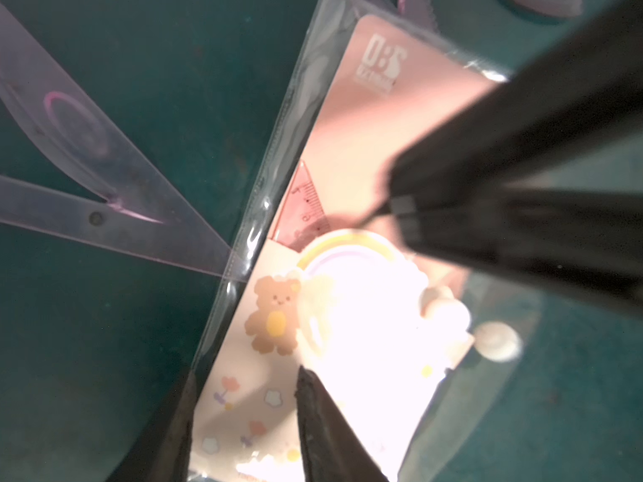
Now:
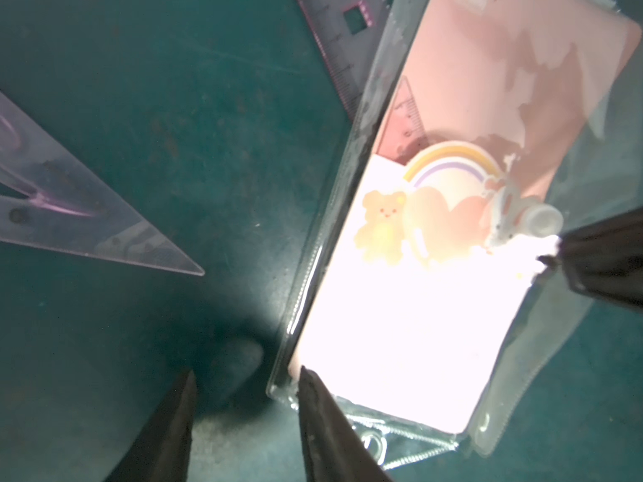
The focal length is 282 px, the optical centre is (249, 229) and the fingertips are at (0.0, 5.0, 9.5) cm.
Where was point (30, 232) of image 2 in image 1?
[107, 235]
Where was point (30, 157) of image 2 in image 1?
[115, 164]
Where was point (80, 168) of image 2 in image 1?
[160, 178]
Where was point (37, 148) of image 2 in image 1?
[121, 156]
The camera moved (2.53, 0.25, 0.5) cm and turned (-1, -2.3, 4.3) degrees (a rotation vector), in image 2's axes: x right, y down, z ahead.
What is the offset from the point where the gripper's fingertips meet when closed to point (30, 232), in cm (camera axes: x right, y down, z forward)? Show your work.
In image 1: (107, 235)
Lens distortion: small
Without the rotation = (107, 235) rotated by (1, 2.3, -4.3) degrees = (122, 240)
Disparity in x = 122 - 30 = 92 px
Pixels from centre = 122 - 249 = -127 px
Depth = (focal length * move right - pixels from centre * move ahead) / disparity = (282 * 2.53 - (-127) * 0.5) / 92 = (713.46 - (-63.5)) / 92 = 776.96 / 92 = 8.4 cm
Right of the camera = (x - centre x) * depth / focal length = (30 - 249) * 8.4 / 282 = -6.5 cm
Down from the camera = (y - centre y) * depth / focal length = (232 - 229) * 8.4 / 282 = 0.1 cm
Offset = (right, down, depth) - fingertips = (-6.5, 0.1, 8.4) - (0.0, 5.0, 9.5) = (-6.5, -4.9, -1.1) cm
Would the fingertips close on that exact spot? no
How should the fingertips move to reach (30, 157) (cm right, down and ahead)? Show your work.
In image 1: (115, 164)
Lens distortion: small
Without the rotation = (115, 164) rotated by (1, 2.3, -4.3) degrees = (124, 170)
Disparity in x = 124 - 30 = 94 px
Pixels from centre = 124 - 249 = -125 px
Depth = (focal length * move right - pixels from centre * move ahead) / disparity = (282 * 2.53 - (-125) * 0.5) / 94 = (713.46 - (-62.5)) / 94 = 775.96 / 94 = 8.3 cm
Right of the camera = (x - centre x) * depth / focal length = (30 - 249) * 8.3 / 282 = -6.4 cm
Down from the camera = (y - centre y) * depth / focal length = (157 - 229) * 8.3 / 282 = -2.1 cm
Offset = (right, down, depth) - fingertips = (-6.4, -2.1, 8.3) - (0.0, 5.0, 9.5) = (-6.4, -7.1, -1.2) cm
Would the fingertips close on that exact spot? no
